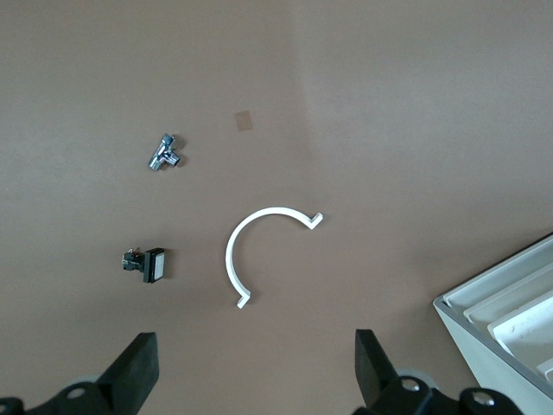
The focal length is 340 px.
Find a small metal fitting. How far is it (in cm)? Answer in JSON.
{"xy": [164, 155], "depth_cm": 51.7}
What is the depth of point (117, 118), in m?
0.52
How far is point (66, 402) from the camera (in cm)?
9.9
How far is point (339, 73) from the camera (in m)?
0.52
